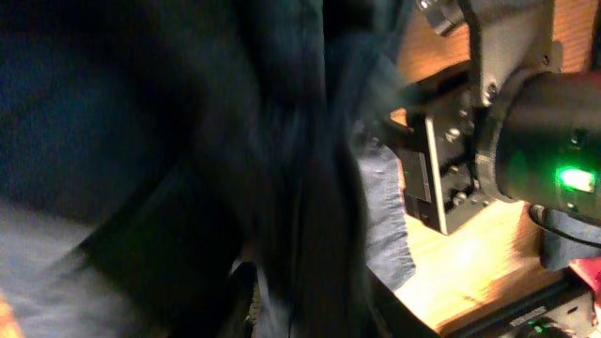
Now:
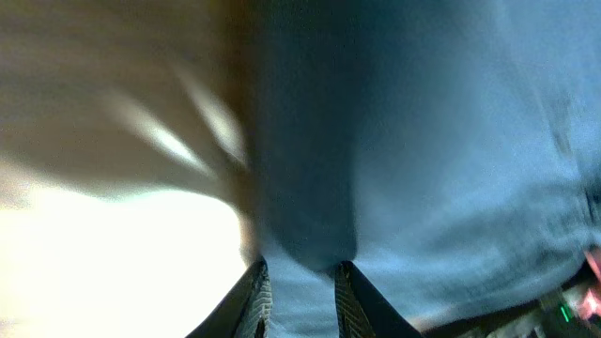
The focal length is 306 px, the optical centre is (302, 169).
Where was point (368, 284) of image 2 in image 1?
on the gripper
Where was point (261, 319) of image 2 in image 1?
on the gripper
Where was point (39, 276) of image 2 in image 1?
out of view
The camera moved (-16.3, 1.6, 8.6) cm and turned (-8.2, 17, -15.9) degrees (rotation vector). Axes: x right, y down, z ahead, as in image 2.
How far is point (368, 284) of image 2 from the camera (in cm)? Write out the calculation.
Match in image 1: it moves with the camera, so can't triangulate
Depth: about 7.6 cm
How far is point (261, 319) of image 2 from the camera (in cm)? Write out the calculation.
Match in image 1: it moves with the camera, so can't triangulate
Depth: about 8.1 cm
